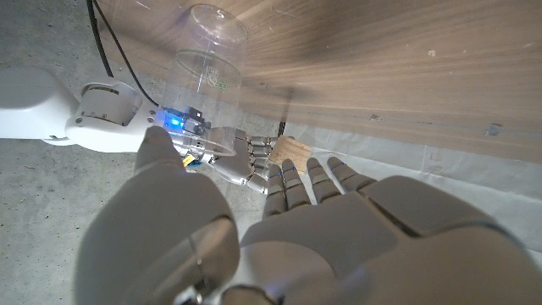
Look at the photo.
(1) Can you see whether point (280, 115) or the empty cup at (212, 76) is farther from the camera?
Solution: Point (280, 115) is farther.
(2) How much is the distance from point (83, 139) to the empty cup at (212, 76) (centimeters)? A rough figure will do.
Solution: The distance is about 20 centimeters.
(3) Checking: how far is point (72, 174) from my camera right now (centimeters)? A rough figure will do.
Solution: About 60 centimeters from the camera.
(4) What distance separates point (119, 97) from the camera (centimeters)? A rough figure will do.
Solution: About 26 centimeters from the camera.
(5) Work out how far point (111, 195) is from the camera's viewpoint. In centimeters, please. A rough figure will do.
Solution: That's 68 centimeters.
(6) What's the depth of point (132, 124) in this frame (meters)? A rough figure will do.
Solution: I'd say 0.26 meters.
